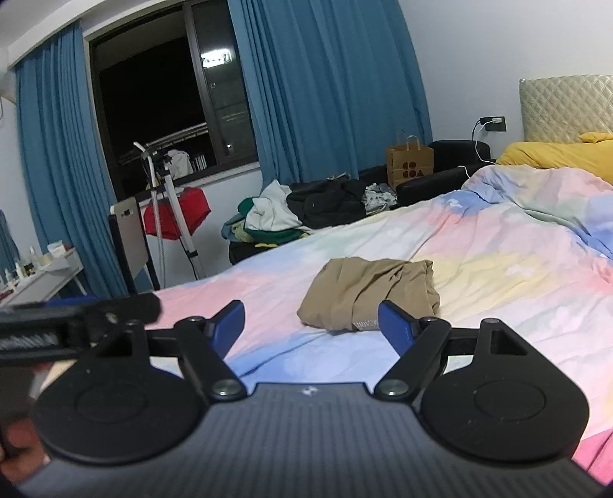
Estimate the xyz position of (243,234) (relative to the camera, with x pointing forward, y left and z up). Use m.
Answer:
(1.494, 0.367, 0.028)

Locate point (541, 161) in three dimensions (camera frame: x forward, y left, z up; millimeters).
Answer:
(826, -904, 309)

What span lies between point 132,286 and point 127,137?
53.52 inches

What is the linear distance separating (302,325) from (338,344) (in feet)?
0.292

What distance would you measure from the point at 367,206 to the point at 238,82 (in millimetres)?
1234

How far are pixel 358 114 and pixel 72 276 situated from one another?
2.253m

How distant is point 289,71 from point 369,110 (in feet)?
1.874

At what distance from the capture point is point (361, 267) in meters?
0.537

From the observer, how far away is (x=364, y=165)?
1.808m

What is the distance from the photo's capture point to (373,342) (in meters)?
0.434

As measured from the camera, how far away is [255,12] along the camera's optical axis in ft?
4.471

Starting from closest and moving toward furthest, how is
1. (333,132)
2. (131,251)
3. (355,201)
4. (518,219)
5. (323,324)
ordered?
1. (323,324)
2. (518,219)
3. (131,251)
4. (355,201)
5. (333,132)

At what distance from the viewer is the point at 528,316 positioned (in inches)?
14.57

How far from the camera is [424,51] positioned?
153.9cm

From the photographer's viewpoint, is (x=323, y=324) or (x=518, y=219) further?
(x=518, y=219)

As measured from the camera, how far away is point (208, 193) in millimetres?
1761

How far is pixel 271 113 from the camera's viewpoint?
1.581m

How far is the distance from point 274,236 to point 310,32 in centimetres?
133.0

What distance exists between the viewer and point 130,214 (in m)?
1.168

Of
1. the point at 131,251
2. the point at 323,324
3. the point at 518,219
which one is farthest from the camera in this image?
the point at 131,251

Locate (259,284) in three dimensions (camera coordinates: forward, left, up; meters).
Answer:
(0.665, 0.124, -0.105)

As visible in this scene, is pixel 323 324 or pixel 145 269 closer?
pixel 323 324

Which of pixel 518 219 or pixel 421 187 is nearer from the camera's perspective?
pixel 518 219
